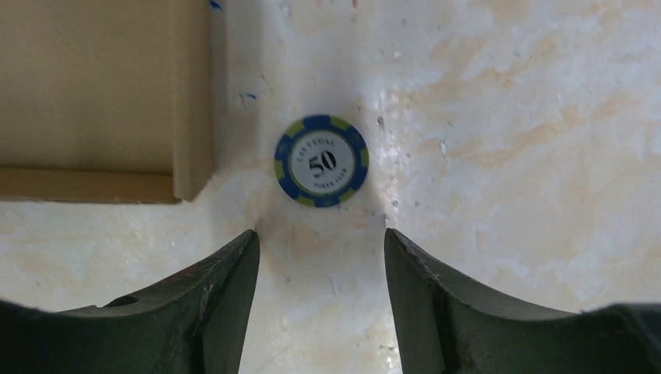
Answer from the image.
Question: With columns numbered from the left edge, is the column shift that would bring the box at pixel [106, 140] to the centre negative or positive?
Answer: positive

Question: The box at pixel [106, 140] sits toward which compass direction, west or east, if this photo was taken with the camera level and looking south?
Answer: east

